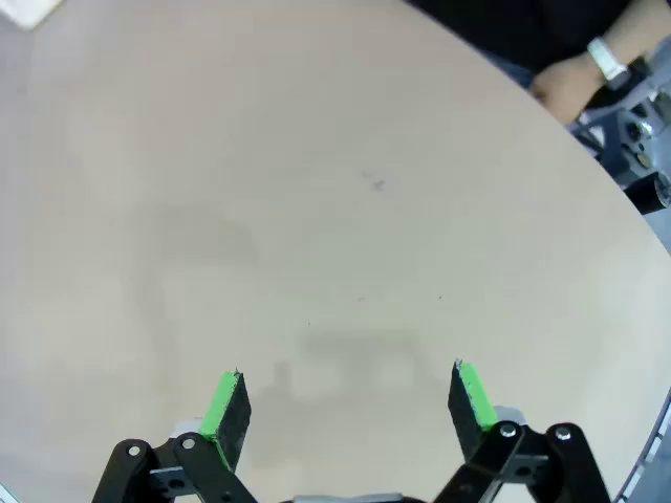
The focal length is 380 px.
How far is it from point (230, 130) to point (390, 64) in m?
0.148

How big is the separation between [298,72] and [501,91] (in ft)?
0.616

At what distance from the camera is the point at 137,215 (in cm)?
25.8

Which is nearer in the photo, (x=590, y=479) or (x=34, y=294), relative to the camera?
(x=590, y=479)

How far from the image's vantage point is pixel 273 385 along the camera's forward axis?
25.5cm

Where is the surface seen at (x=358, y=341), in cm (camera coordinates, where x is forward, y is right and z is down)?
(26.7, 1.6, 5.6)

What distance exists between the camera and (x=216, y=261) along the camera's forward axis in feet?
0.859

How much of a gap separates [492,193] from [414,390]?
6.64 inches

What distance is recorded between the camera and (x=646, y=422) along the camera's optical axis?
0.293m

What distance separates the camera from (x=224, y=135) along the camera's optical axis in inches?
10.83

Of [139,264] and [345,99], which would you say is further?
[345,99]

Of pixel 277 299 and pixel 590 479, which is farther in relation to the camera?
pixel 277 299

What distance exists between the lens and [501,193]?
0.984ft

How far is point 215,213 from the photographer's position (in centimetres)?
26.6

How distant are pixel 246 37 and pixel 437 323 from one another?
283 mm

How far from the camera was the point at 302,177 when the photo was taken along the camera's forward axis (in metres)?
0.278

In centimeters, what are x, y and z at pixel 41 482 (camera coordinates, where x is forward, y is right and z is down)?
(21.5, -24.3, 18.3)
